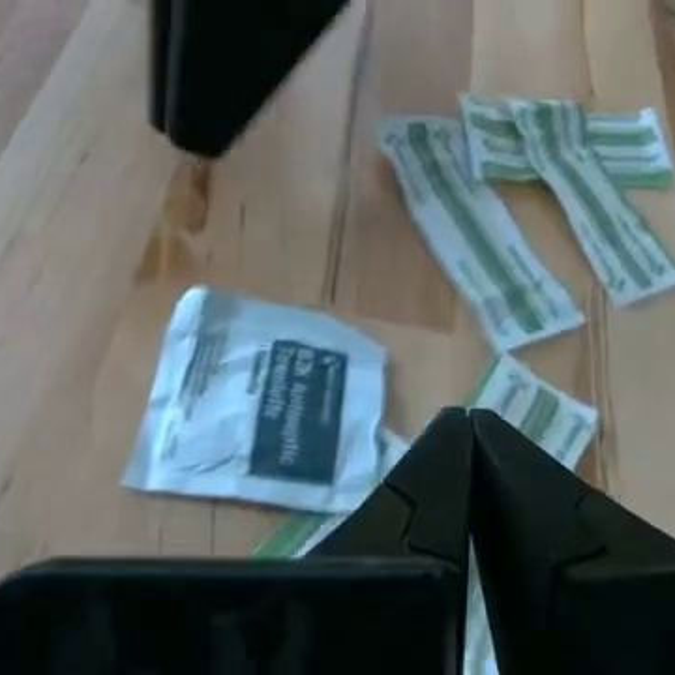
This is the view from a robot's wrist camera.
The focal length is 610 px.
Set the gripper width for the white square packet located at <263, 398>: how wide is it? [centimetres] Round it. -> Maybe 6cm.
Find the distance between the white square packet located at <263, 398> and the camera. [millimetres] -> About 152mm from the camera.
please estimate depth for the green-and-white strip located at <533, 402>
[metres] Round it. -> Depth: 0.17m.
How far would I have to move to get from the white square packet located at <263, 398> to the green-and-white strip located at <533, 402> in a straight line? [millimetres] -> Roughly 74mm.
